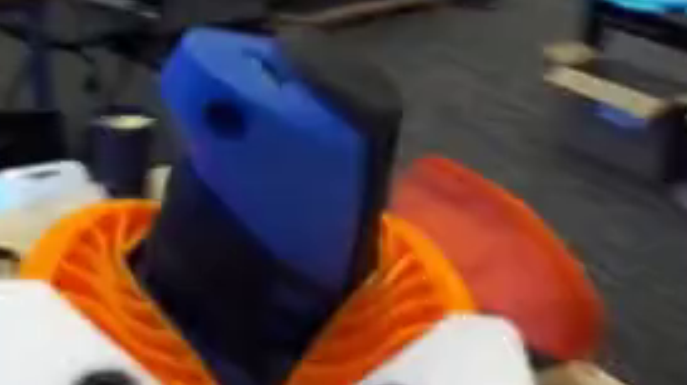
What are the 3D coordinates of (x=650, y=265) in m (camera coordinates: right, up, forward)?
(0.831, -0.195, 2.667)

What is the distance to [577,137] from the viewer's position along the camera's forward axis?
326.4cm

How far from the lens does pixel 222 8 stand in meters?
4.21

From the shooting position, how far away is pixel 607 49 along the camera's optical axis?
3.39m

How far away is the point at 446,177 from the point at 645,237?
2.13 meters

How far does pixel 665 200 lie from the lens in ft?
9.95

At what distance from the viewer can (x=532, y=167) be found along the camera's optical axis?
314.6 centimetres

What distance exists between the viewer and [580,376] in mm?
826

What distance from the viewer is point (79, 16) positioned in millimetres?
3008

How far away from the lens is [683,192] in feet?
10.09

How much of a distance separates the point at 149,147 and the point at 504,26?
370.6cm

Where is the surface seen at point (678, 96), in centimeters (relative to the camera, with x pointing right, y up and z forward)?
(106.8, 31.5, 311.1)

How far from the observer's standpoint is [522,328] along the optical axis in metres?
0.74

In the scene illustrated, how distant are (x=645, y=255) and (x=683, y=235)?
0.20m

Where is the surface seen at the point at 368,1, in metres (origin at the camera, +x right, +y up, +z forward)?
(0.116, 0.936, 4.490)
